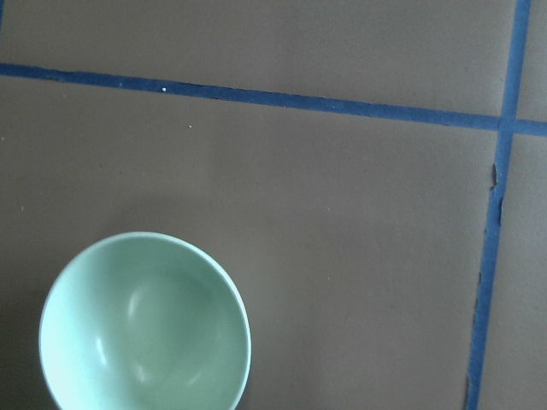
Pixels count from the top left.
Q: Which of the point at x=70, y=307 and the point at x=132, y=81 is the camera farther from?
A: the point at x=132, y=81
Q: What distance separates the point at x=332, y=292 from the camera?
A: about 28.4cm
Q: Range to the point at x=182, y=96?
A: about 29.6cm
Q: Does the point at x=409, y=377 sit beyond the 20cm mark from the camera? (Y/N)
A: Y
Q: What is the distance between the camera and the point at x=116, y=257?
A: about 25.3cm
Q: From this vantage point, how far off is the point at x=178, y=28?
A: about 29.7cm
